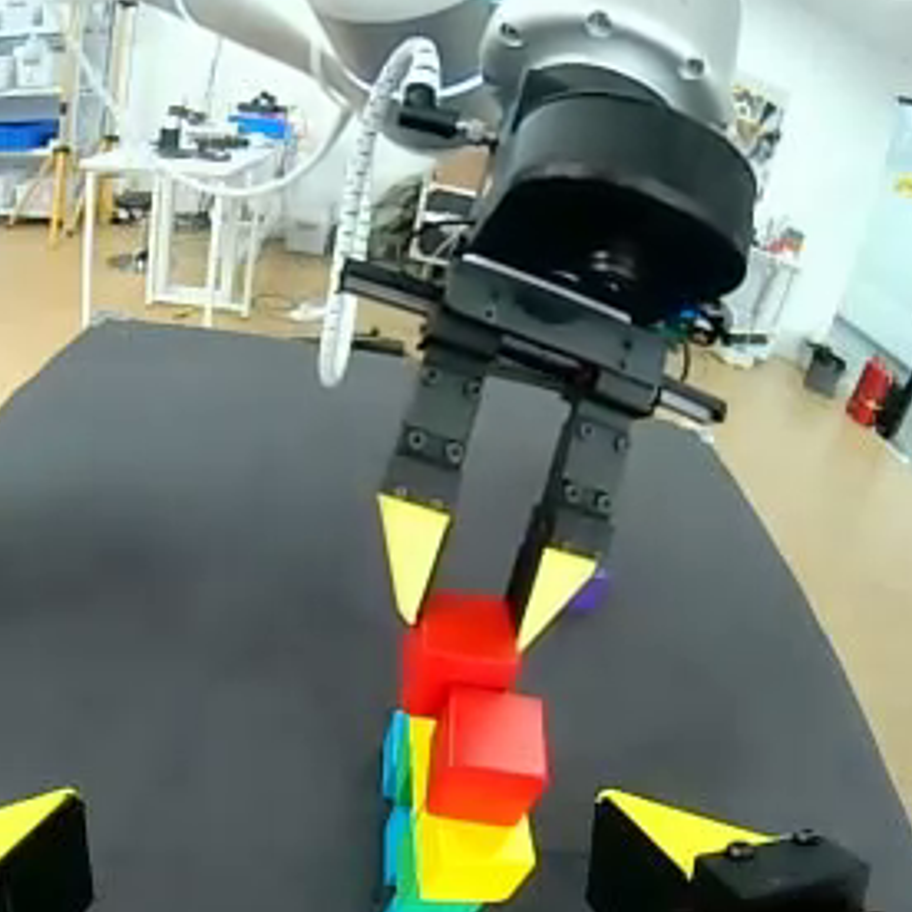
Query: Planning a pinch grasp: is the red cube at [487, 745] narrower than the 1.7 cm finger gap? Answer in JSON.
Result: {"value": false}
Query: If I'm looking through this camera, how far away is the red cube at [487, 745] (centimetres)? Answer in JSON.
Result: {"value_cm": 19.2}
